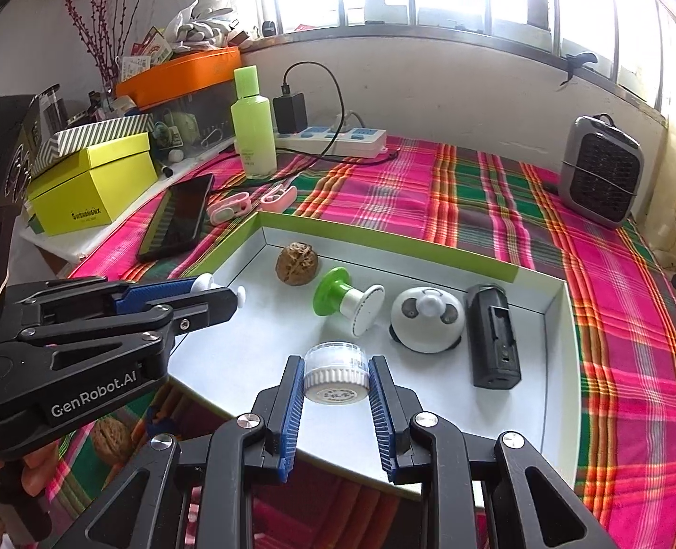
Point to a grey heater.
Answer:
[602, 172]

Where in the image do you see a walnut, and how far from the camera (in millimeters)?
[298, 262], 194 millimeters

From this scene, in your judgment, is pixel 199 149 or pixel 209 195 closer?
pixel 209 195

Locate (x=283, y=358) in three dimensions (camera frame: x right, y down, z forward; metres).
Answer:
(-0.033, 0.050, 0.166)

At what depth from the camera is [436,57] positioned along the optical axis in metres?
0.40

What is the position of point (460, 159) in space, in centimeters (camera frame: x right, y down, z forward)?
(18.5, -17.6, 38.8)

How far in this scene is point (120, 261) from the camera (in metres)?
0.26

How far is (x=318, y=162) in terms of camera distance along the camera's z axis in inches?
15.17

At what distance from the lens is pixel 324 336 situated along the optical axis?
176 mm

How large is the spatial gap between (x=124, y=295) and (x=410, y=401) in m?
0.14

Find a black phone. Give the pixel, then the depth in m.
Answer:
[177,217], 0.289 m

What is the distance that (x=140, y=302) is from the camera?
0.12 meters

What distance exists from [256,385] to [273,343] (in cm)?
3.0

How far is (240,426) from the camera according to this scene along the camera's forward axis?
7.1cm

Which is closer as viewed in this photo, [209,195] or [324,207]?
[324,207]

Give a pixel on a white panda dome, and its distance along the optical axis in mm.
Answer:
(427,319), 158 mm

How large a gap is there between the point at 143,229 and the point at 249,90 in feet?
0.70

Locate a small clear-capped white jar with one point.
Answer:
(335, 375)

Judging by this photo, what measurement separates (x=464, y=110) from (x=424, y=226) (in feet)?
1.20

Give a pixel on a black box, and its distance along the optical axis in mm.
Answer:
(494,337), 141 mm

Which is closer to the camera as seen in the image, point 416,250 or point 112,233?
point 416,250

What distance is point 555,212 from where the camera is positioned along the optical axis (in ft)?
0.91

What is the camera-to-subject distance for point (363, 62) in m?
0.45
